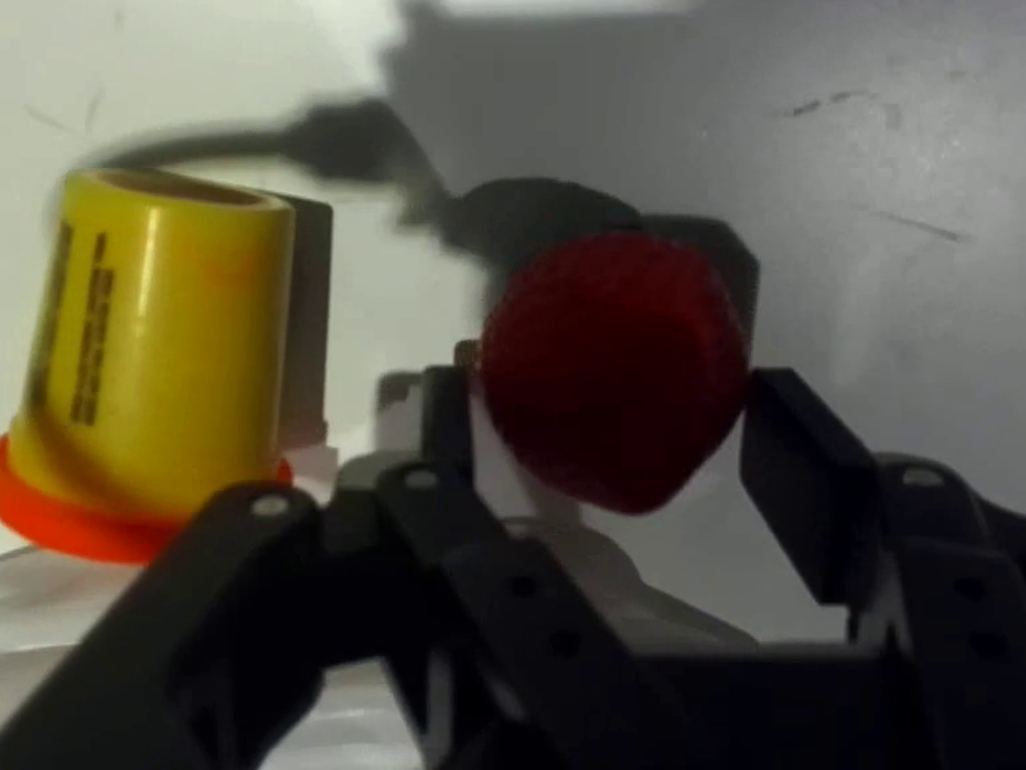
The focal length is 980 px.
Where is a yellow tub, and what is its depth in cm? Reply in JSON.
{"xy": [160, 339], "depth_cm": 15.1}
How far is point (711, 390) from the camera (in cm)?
15.0
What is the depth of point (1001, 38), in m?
0.170
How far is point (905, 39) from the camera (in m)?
0.170
